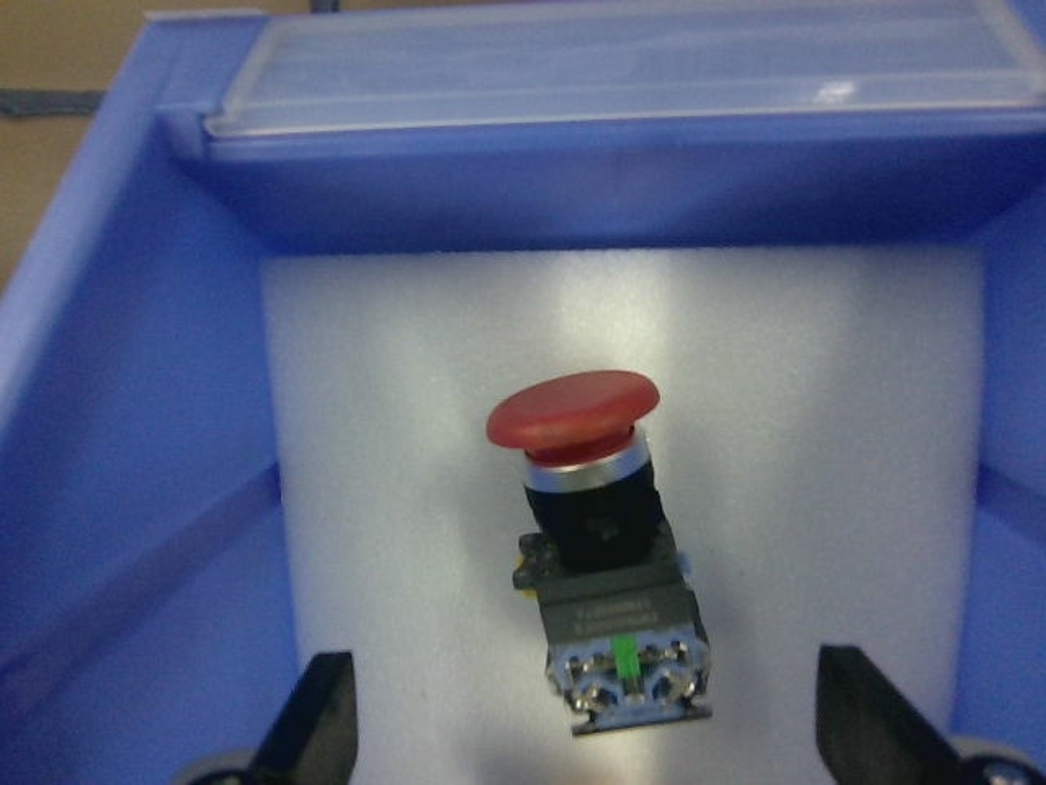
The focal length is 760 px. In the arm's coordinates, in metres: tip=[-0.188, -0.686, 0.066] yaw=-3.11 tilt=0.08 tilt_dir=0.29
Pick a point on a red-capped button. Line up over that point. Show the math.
Red-capped button: pixel (595, 512)
Where the gripper would land: (583, 628)
Error right in the image: about 0.003 m
Error up in the image: about 0.027 m
Image right, in the arm's axes = (cos(yaw), sin(yaw)) = (cos(-3.11), sin(-3.11)) = (-1.000, -0.032)
Image up, in the arm's axes = (-sin(yaw), cos(yaw)) = (0.032, -1.000)
Move = error right * image right + error up * image up = 0.003 * (-1.000, -0.032) + 0.027 * (0.032, -1.000) = (-0.002, -0.027) m
New position = tip + move = (-0.188, -0.686) + (-0.002, -0.027) = (-0.190, -0.713) m
Length of the move = sqrt((-0.002)^2 + (-0.027)^2) = 0.027 m
Lined up to begin with (within 0.02 m)? 0.027 >= 0.02, so no
